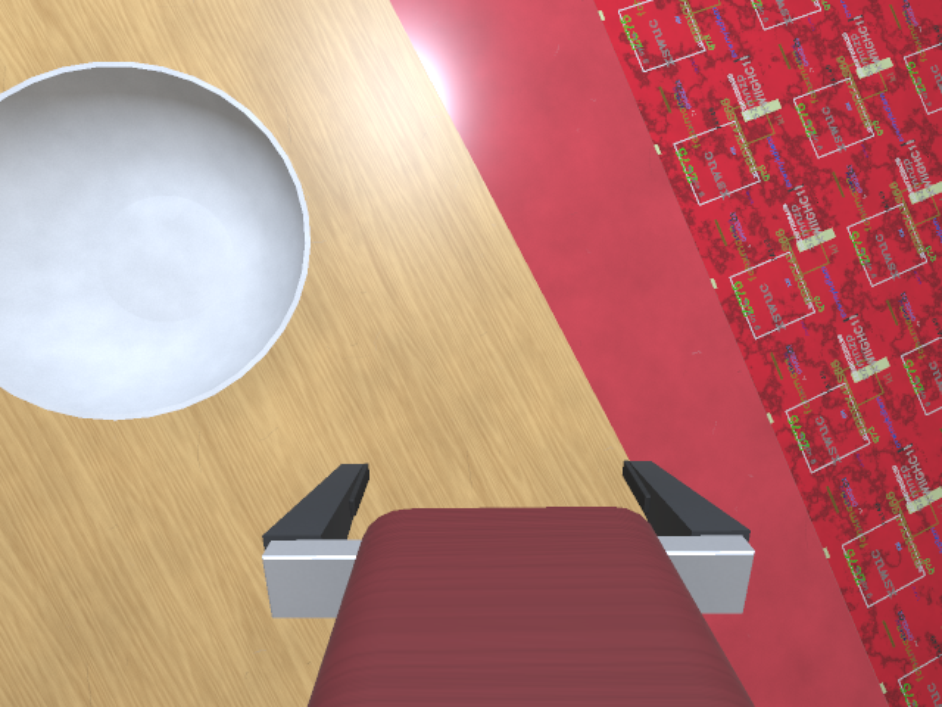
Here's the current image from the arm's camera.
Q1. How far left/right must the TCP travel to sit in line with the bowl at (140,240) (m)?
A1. 0.212 m to the left or so.

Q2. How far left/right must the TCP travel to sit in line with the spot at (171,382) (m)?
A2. 0.179 m to the left or so.

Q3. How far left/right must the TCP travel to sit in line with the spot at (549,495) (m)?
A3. 0.046 m to the right or so.

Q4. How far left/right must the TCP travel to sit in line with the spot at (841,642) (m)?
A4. 0.258 m to the right or so.

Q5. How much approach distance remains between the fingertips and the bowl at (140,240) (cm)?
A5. Around 17.0 cm forward.

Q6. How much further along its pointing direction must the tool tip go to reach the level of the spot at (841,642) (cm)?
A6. 13.2 cm from the fingertips.

